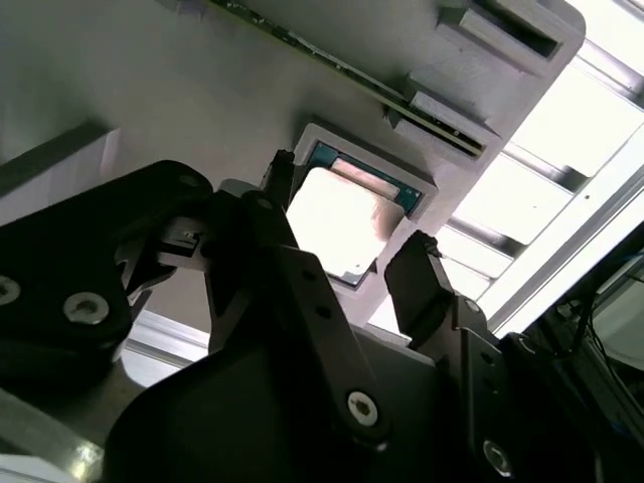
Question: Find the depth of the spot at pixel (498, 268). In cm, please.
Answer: It's about 19.8 centimetres away.

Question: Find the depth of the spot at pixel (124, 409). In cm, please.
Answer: It's about 6.1 centimetres away.

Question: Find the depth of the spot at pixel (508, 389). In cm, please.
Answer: It's about 8.7 centimetres away.

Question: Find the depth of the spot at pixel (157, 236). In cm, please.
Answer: It's about 9.5 centimetres away.

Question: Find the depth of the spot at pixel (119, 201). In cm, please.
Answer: It's about 8.6 centimetres away.

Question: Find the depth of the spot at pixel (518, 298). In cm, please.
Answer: It's about 20.8 centimetres away.

